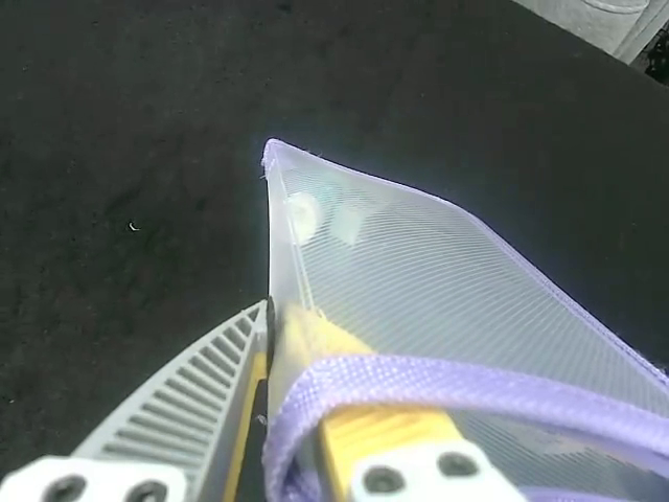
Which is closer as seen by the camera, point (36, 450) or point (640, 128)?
point (36, 450)

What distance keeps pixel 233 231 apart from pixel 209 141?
2.29 inches

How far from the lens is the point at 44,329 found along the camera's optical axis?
0.260m

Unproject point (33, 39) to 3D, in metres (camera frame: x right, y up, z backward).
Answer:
(-0.179, 0.127, -0.293)

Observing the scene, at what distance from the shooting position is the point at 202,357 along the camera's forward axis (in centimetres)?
10.4

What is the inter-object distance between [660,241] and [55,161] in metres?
0.379

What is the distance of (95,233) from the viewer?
0.898 ft

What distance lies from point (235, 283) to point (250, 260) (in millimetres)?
16

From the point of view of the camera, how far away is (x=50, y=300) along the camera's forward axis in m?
0.264

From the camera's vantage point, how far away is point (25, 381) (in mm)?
254

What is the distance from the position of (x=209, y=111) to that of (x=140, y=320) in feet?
0.432

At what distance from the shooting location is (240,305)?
0.899ft

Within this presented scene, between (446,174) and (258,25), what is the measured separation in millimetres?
154

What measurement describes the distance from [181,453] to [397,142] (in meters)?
0.253

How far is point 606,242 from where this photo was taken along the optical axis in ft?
0.997

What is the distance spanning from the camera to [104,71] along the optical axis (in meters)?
0.293

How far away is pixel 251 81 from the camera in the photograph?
0.301 meters

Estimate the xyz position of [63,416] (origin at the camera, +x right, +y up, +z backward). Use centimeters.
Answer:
(-13.8, -9.1, -25.2)

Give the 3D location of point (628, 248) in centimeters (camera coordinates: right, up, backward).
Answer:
(19.5, -0.2, -30.5)
